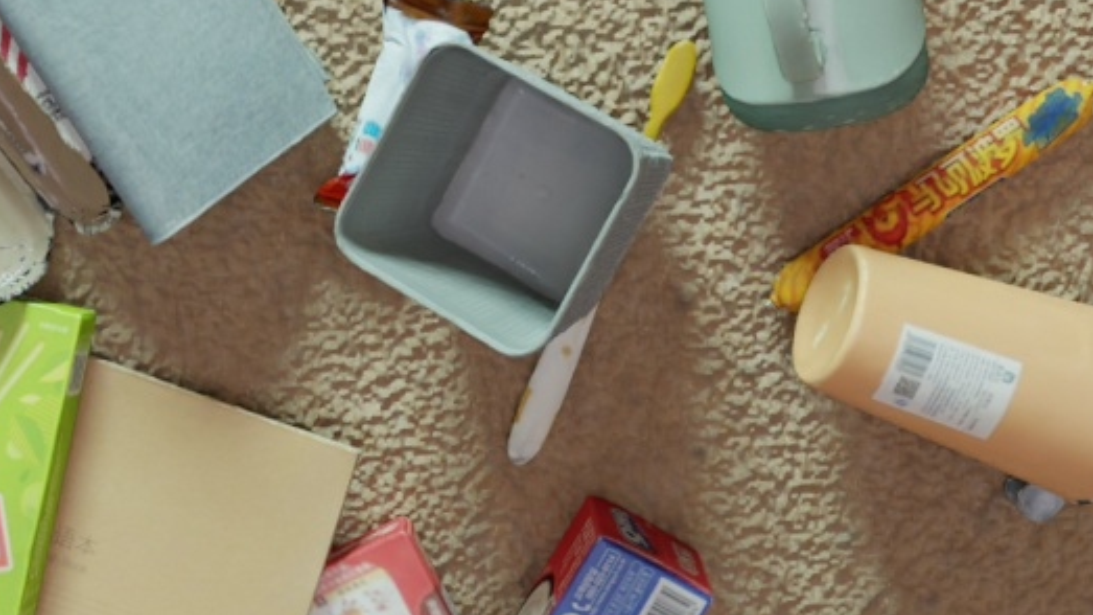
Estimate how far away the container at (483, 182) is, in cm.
72.9
